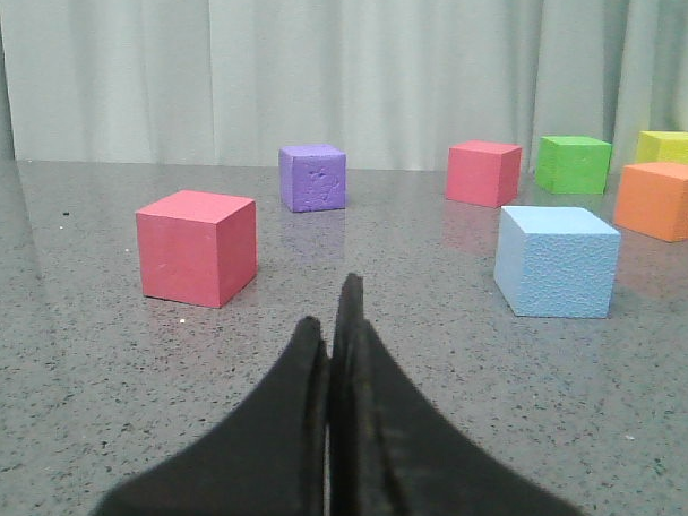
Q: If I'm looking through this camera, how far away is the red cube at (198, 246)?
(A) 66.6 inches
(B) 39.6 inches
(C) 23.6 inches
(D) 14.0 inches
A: (D) 14.0 inches
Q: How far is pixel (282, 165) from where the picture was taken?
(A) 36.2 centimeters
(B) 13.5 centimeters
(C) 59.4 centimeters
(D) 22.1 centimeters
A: (C) 59.4 centimeters
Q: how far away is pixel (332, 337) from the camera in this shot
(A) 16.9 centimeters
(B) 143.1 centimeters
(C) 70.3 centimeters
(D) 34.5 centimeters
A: (D) 34.5 centimeters
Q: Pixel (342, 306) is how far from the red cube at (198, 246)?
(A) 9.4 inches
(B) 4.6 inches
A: (A) 9.4 inches
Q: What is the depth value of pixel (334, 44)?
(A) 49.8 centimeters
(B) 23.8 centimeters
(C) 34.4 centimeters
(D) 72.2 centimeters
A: (D) 72.2 centimeters
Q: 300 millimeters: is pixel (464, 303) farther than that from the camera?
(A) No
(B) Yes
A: (B) Yes
